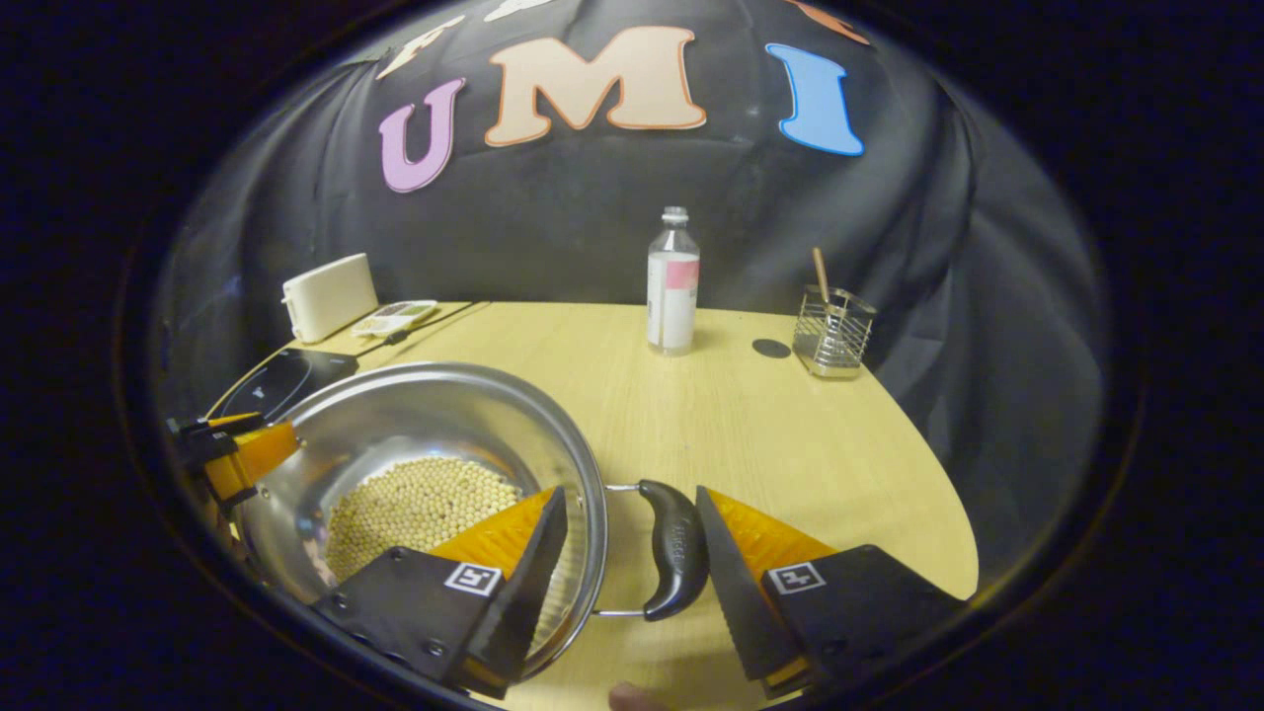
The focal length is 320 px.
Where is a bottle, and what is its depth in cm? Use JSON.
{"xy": [673, 250], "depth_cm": 33.3}
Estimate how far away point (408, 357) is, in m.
0.394
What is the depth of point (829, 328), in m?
0.306
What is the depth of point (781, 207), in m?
0.406
